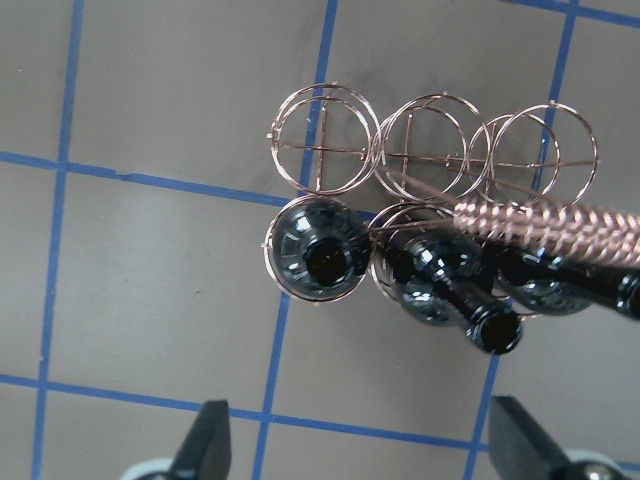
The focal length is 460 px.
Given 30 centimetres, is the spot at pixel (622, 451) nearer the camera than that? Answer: No
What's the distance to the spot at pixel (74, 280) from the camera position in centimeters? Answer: That's 48.4 centimetres.
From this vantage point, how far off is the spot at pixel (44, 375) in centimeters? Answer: Depth: 49.8 centimetres.
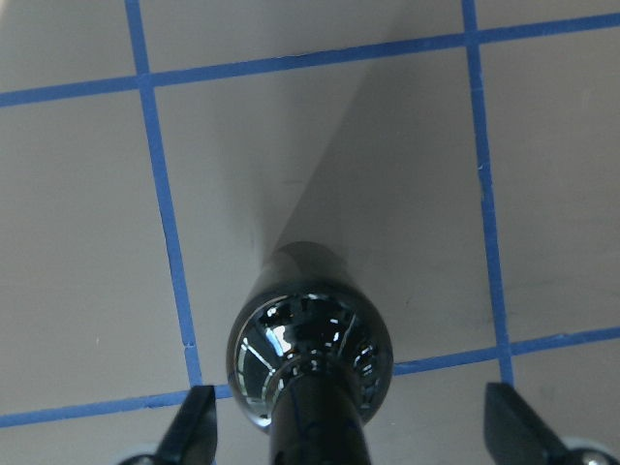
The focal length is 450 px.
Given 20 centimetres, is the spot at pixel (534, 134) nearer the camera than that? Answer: No
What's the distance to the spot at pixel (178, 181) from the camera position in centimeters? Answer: That's 33.1 centimetres.
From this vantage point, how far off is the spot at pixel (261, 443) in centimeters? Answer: Depth: 35.4 centimetres.
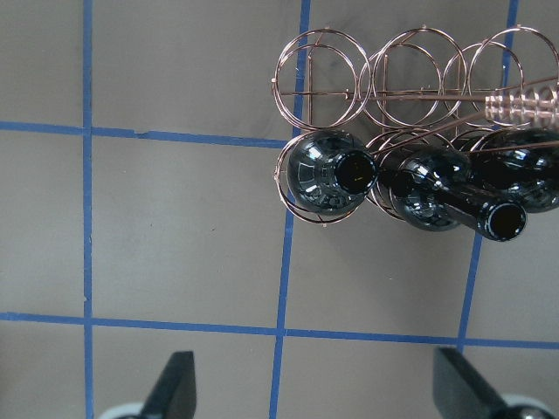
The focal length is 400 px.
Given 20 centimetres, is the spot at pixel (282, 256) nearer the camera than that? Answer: No
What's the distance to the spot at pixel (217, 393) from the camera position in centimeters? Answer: That's 53.5 centimetres.
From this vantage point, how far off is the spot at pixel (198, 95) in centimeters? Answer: Depth: 46.6 centimetres.
